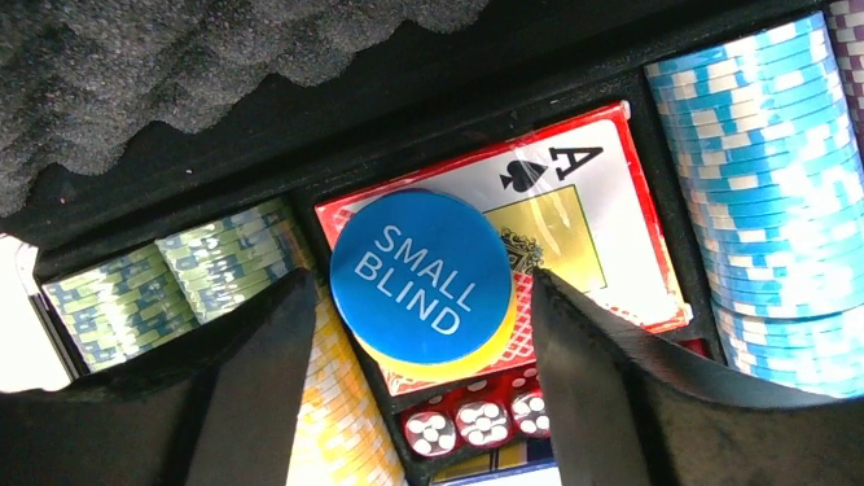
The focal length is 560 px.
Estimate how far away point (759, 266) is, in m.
0.133
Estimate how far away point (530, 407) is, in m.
0.168
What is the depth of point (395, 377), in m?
0.174
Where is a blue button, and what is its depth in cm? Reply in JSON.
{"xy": [419, 267], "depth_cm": 14.7}
